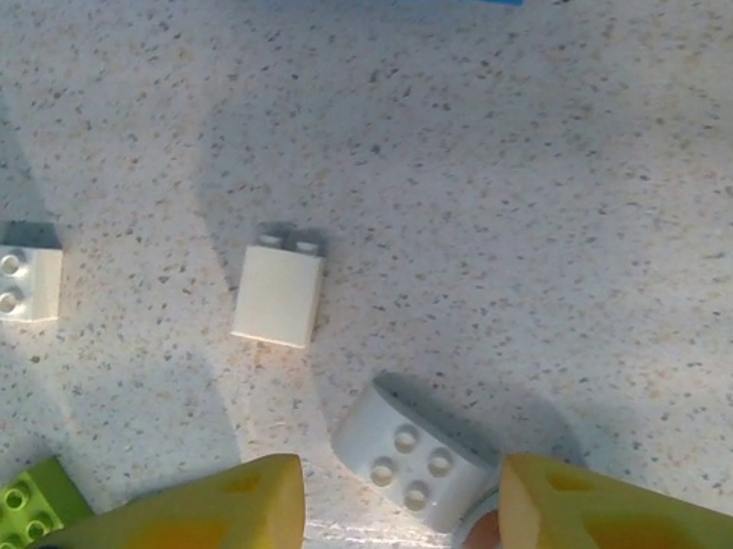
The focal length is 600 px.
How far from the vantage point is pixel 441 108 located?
25.3cm

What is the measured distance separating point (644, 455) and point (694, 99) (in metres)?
0.15

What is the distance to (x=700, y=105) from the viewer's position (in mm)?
240

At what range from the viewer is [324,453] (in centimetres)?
26.0

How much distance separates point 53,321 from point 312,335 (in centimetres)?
11.9

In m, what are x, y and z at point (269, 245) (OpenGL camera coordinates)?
(-0.040, 0.012, -0.251)

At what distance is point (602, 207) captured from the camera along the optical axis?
0.24 m

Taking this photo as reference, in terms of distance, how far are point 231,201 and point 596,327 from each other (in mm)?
166

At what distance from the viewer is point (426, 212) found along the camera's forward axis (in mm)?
254

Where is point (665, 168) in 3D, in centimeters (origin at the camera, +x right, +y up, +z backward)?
(12.5, 4.5, -24.2)

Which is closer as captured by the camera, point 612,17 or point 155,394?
point 612,17

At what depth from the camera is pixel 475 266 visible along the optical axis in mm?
252

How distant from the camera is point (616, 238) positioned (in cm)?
24.5

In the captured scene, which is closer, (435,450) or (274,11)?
(435,450)

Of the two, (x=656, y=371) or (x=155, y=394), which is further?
(x=155, y=394)

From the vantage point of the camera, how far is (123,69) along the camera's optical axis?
0.27 metres

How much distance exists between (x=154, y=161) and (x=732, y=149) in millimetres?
249

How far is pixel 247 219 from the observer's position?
0.865ft

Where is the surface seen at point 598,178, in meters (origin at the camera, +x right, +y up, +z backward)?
(0.098, 0.040, -0.246)

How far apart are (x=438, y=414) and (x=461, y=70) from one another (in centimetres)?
14.7

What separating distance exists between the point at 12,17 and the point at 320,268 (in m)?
0.19
